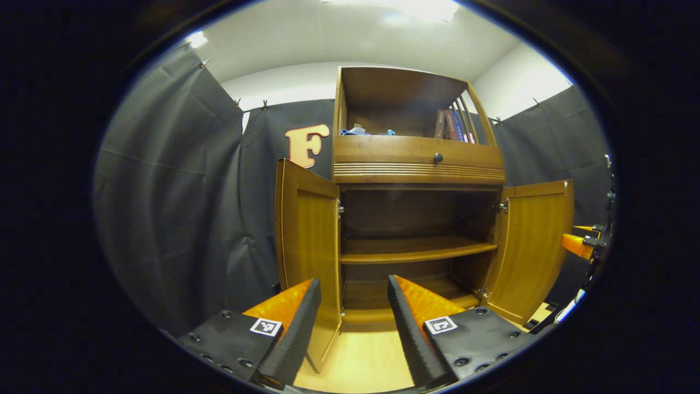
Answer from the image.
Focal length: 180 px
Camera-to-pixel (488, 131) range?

0.448 m

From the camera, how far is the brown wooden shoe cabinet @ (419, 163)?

0.439 m

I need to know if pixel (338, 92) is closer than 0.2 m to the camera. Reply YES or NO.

NO

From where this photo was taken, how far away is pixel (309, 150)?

0.990 m

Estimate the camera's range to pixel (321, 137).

0.998 m

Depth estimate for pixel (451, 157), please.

0.432 m

